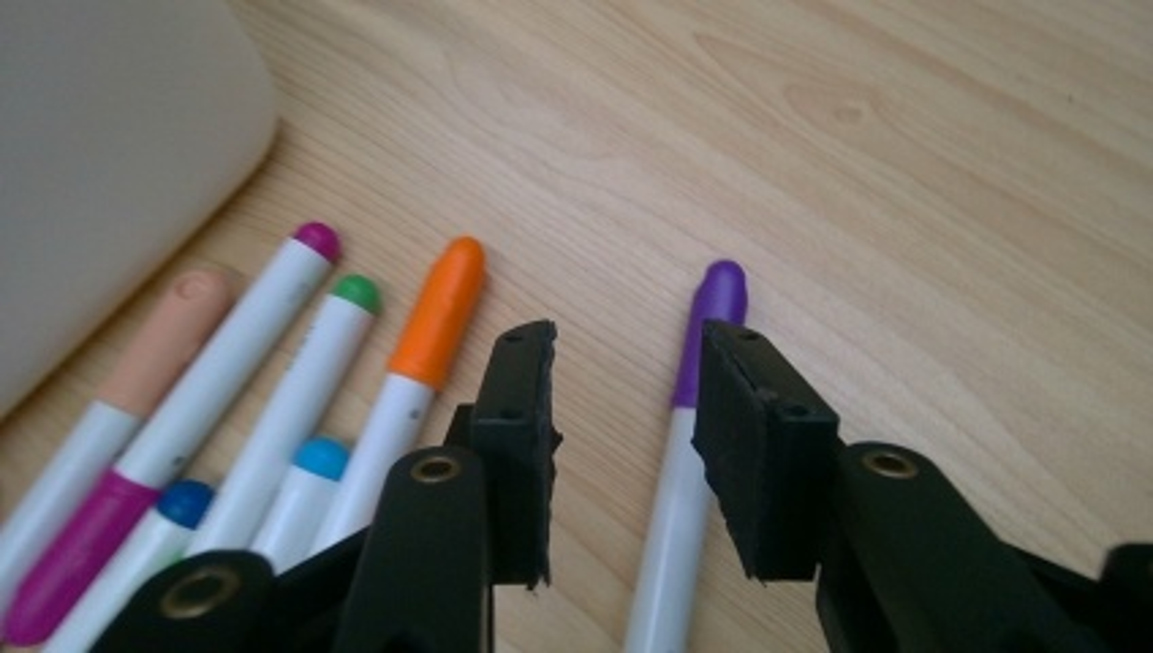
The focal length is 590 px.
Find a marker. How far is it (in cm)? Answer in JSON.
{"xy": [150, 463], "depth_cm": 16.2}
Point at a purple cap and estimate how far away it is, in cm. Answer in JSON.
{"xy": [721, 297], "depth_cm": 17.2}
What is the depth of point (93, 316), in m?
0.172
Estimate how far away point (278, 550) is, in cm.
15.4
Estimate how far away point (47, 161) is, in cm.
13.7
